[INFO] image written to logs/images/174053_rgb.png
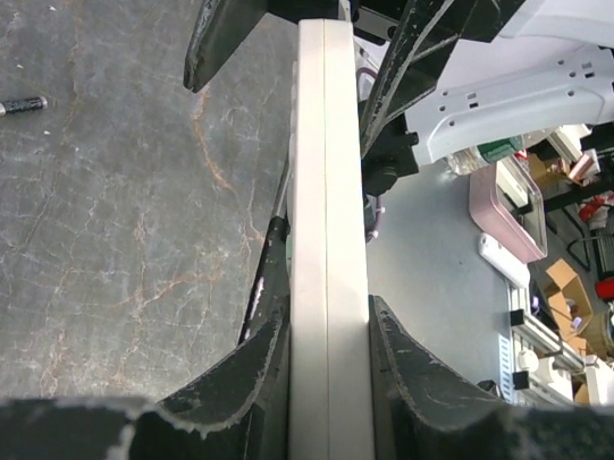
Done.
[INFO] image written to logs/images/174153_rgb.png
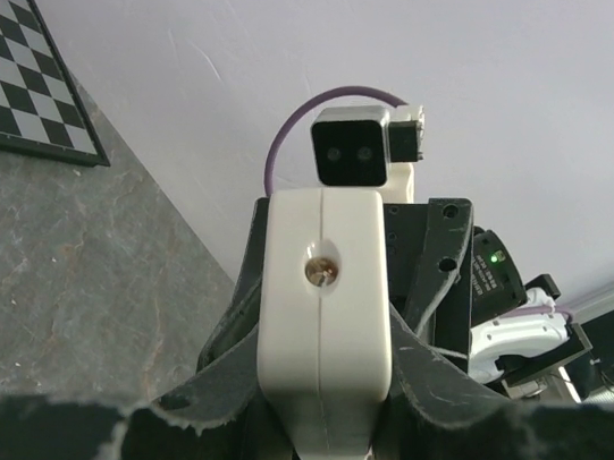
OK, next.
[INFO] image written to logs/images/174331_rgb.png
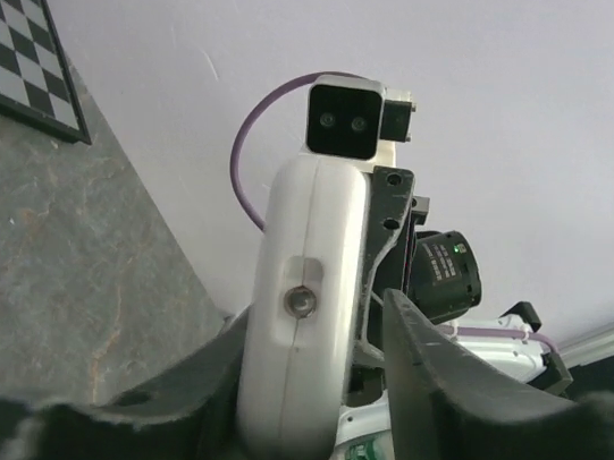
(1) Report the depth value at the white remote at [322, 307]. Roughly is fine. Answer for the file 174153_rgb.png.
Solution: 7 cm
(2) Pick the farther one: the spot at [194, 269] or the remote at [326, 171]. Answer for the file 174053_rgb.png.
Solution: the spot at [194, 269]
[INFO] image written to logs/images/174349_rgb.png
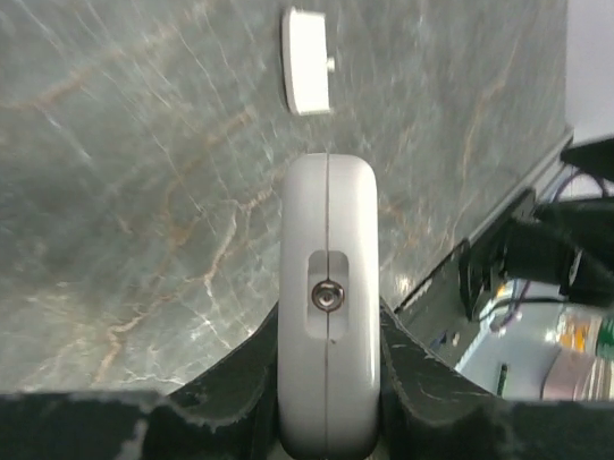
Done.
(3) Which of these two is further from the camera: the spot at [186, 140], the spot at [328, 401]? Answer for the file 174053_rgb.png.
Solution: the spot at [186, 140]
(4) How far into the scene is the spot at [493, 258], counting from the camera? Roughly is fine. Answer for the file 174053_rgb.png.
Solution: 83 cm
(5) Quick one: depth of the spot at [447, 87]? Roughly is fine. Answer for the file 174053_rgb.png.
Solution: 49 cm
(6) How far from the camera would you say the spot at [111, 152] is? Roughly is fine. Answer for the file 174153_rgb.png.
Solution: 70 cm
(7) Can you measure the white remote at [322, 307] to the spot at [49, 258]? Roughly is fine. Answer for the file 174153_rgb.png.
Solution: 50 cm
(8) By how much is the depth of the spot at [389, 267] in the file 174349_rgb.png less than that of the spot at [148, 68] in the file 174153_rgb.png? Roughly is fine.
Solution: 39 cm
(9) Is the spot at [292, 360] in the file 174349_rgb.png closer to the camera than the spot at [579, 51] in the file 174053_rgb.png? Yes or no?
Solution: yes
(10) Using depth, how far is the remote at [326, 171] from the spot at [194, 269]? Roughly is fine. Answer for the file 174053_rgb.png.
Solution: 33 cm
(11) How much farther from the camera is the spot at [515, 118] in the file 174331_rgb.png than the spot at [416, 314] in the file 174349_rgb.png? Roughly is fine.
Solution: 32 cm
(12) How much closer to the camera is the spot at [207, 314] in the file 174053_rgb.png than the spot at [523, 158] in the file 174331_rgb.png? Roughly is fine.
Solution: 28 cm
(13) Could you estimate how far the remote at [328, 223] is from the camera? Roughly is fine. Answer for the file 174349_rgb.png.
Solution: 8 cm
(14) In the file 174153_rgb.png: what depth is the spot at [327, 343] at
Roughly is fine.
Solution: 7 cm
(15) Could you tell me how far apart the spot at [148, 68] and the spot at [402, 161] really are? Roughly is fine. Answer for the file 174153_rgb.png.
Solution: 57 cm
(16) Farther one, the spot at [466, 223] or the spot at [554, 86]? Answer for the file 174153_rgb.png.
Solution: the spot at [554, 86]
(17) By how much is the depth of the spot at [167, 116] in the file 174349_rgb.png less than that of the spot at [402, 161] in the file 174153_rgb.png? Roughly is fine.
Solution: 8 cm
